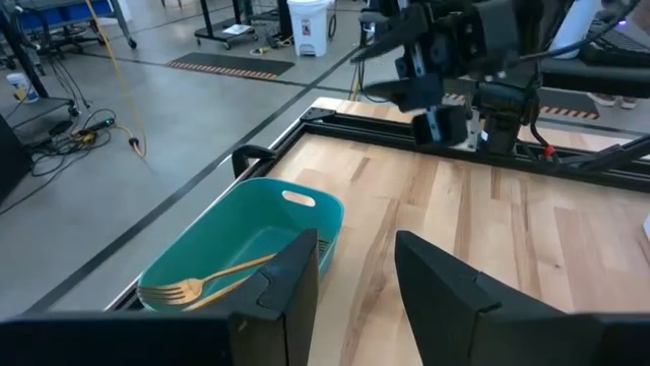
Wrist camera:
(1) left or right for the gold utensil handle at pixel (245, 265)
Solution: left
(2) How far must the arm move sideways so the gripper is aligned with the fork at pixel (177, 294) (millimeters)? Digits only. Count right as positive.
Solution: -155
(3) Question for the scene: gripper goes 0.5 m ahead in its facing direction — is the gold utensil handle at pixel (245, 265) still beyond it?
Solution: no
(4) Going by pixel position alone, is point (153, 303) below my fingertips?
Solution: yes
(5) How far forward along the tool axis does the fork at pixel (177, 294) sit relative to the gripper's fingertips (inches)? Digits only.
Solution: 6.4
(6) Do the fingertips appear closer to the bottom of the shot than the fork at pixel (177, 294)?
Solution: no
